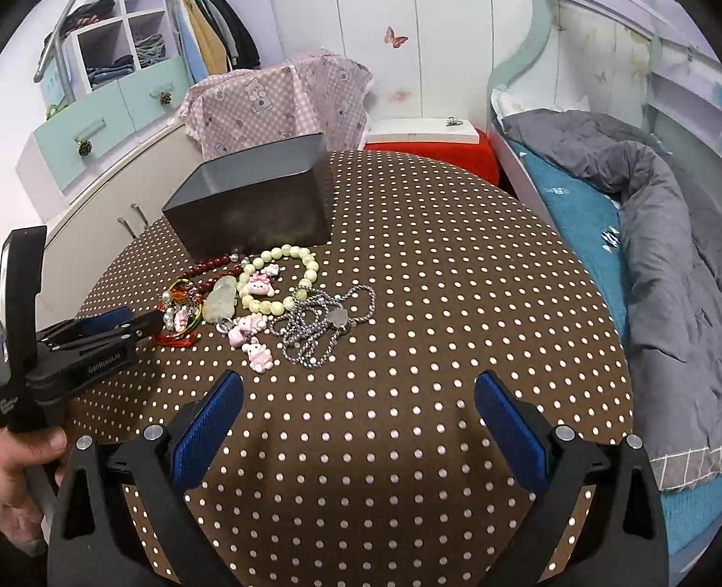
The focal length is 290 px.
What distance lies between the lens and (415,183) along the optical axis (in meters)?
0.282

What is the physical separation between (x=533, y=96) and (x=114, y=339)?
183.1 centimetres

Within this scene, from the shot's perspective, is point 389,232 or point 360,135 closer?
point 389,232

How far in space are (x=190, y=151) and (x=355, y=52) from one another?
1005mm

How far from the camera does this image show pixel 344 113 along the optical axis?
1.088 meters

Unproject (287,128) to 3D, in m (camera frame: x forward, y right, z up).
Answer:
(0.845, -0.250, 0.563)

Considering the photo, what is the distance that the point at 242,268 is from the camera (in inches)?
8.99

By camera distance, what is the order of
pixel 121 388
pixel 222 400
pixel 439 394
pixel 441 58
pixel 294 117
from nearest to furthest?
pixel 222 400
pixel 439 394
pixel 121 388
pixel 294 117
pixel 441 58

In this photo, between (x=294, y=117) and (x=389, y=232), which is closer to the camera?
(x=389, y=232)

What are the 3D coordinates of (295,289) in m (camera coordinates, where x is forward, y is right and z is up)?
(0.196, -0.045, 0.003)

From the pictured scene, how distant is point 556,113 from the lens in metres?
0.942

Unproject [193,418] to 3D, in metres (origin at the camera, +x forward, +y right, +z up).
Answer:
(0.072, -0.052, -0.039)

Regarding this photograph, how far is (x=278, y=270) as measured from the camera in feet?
0.721

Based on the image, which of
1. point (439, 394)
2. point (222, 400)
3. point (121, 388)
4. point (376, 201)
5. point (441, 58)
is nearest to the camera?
point (222, 400)

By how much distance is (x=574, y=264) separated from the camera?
190 millimetres

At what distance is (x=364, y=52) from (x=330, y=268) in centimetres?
154.7

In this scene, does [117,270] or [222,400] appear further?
[117,270]

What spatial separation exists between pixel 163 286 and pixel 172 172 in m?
0.844

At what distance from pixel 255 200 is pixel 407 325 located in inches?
5.68

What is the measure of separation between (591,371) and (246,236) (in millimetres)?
279

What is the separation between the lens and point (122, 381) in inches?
6.67

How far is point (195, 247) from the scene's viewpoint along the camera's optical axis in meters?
0.236

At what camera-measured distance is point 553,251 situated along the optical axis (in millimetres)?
202
